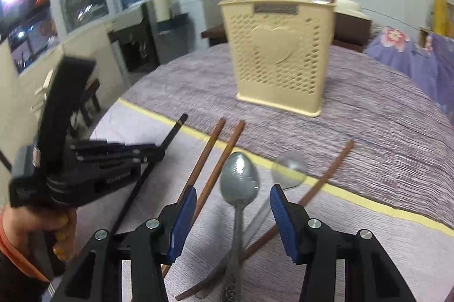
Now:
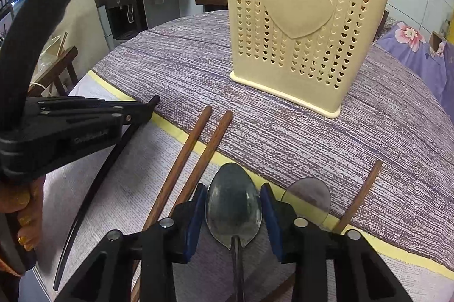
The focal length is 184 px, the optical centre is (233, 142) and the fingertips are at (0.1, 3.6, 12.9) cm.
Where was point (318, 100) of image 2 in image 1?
[301, 105]
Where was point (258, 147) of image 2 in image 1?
[259, 140]
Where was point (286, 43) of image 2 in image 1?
[271, 68]
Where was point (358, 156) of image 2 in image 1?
[336, 140]
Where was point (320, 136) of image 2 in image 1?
[303, 130]
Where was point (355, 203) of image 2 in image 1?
[331, 169]
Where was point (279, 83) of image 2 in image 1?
[271, 97]
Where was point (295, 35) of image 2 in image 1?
[276, 61]
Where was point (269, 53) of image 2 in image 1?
[261, 76]
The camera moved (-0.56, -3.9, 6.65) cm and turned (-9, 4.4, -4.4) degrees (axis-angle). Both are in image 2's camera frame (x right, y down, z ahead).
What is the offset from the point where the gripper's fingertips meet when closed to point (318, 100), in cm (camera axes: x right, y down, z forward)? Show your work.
Same point in image 1: (301, 105)
Lens distortion: too large to triangulate
Depth by eye ≈ 16.8 cm
Right of the camera ≈ 8.6 cm
Down from the camera ≈ -4.2 cm
Offset = (right, down, depth) - fingertips = (8.6, -4.2, 16.8) - (0.1, 3.6, 12.9) = (8.5, -7.8, 3.9) cm
Between the fingers? no
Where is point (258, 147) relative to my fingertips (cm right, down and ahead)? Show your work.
Same point in image 1: (259, 140)
Lens distortion: small
With the camera's turn undone = (259, 140) rotated by (9, -4.4, 4.4) degrees = (246, 112)
Parallax in y = 112 - 147 = -35 px
Pixels from centre = 112 - 142 = -30 px
Depth = (focal length · move down - pixels from centre · move ahead) / parallax = (184 · (-3.9) - (-30) · 6.65) / (-35) = (-717.6 - (-199.5)) / (-35) = -518.1 / (-35) = 14.8 cm
Right of the camera = (x - centre x) · depth / focal length = (258 - 233) · 14.8 / 184 = 2.0 cm
Down from the camera = (y - centre y) · depth / focal length = (147 - 142) · 14.8 / 184 = 0.4 cm
Offset = (right, down, depth) - fingertips = (2.0, 0.4, 14.8) - (0.1, 3.6, 12.9) = (1.9, -3.2, 1.9) cm
Between the fingers? no
